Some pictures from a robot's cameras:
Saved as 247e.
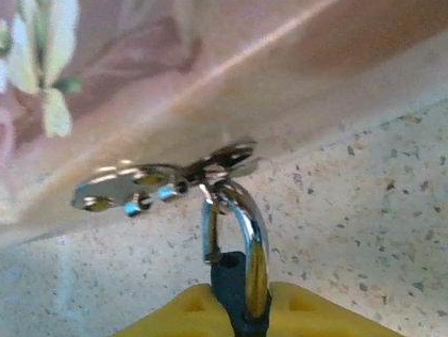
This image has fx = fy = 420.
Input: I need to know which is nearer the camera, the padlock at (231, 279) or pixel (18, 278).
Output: padlock at (231, 279)
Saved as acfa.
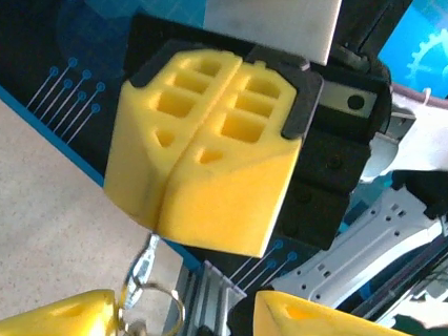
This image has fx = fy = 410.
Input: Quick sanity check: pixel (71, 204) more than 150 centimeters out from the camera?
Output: no
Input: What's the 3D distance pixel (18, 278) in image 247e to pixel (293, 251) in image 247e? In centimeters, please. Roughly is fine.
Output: 24
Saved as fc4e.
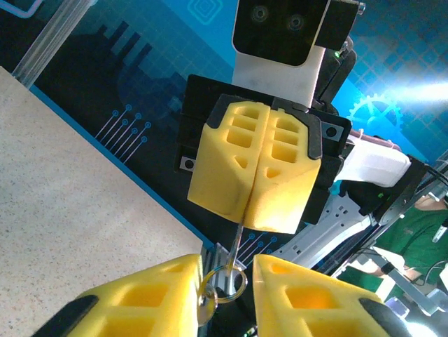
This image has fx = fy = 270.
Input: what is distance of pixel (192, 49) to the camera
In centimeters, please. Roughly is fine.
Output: 75
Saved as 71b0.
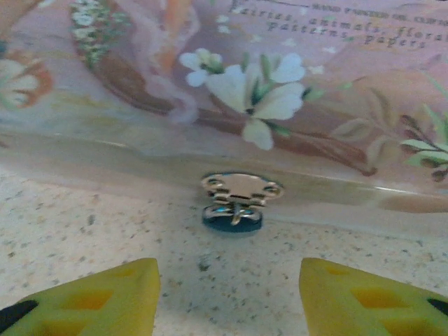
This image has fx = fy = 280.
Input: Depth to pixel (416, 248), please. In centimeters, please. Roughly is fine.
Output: 15
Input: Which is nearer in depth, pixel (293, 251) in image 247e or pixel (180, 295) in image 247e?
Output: pixel (180, 295) in image 247e
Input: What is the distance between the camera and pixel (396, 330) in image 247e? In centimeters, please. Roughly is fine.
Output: 12
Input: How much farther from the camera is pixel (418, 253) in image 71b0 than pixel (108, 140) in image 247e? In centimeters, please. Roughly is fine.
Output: 9
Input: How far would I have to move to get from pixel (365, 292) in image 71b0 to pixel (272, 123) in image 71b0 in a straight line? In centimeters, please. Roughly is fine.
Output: 5
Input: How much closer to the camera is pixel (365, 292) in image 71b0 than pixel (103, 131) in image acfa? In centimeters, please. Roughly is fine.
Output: 72
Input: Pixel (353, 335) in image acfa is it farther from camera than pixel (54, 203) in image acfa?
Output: no
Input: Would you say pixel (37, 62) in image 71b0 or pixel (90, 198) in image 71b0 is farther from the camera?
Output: pixel (90, 198) in image 71b0
